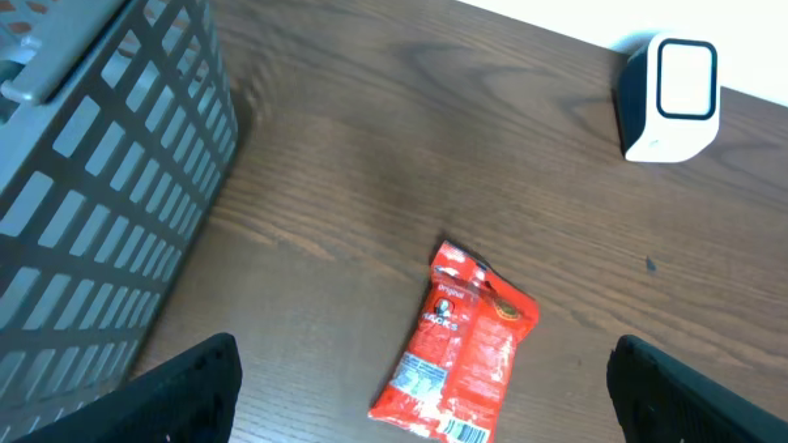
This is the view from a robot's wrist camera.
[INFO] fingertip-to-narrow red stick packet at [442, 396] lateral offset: Right 1.8 centimeters
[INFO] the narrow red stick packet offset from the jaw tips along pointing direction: 18.2 centimeters
